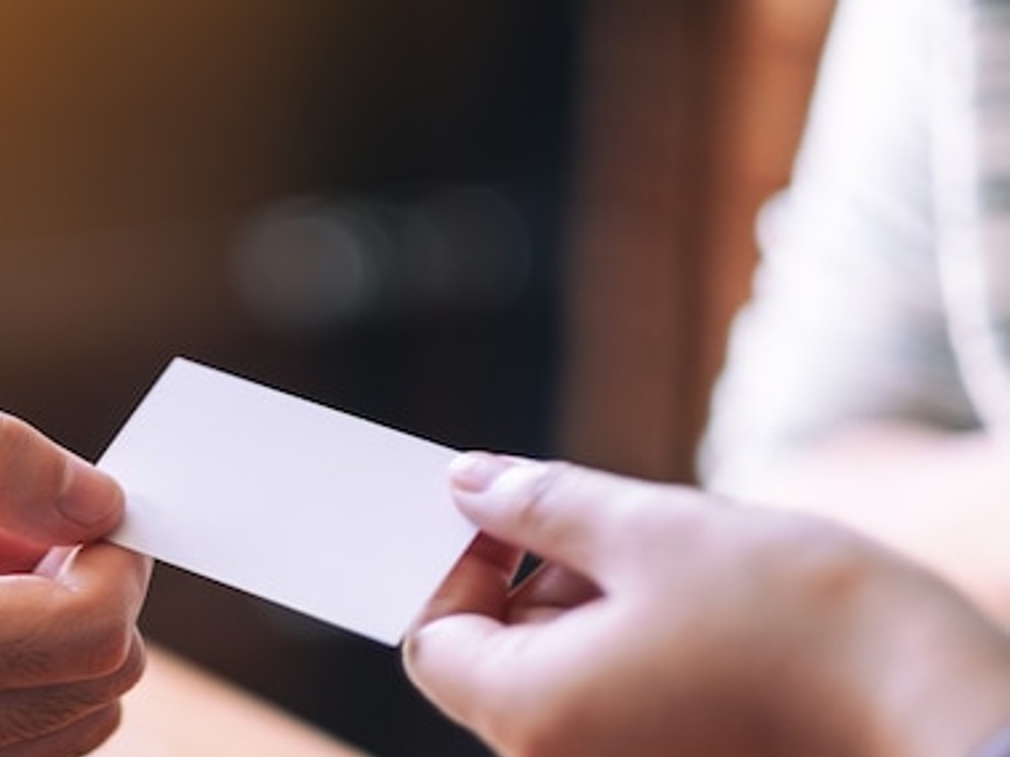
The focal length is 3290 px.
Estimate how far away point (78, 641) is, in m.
0.714
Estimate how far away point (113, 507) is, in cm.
73.2
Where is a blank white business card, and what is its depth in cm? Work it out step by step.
Location: (286, 499)
Endpoints: (118, 433), (451, 563)
Apparent span = sqrt((451 - 118)^2 + (563 - 433)^2) = 357 px
Real span ≈ 8.1 cm
Distance = focal length * real span / apparent span = 3290 * 8.1 / 357 = 74.6 cm
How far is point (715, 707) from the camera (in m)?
0.740
